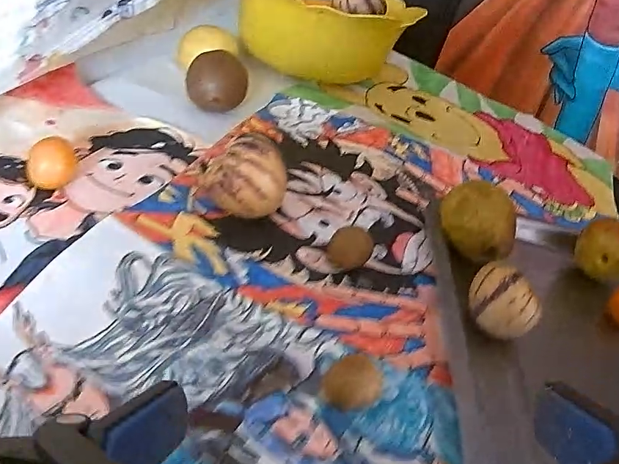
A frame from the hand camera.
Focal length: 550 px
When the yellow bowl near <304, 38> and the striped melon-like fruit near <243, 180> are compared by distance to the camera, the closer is the striped melon-like fruit.
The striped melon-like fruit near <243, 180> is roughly 2.0 inches across.
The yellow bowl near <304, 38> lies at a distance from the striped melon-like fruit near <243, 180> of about 9.9 inches.
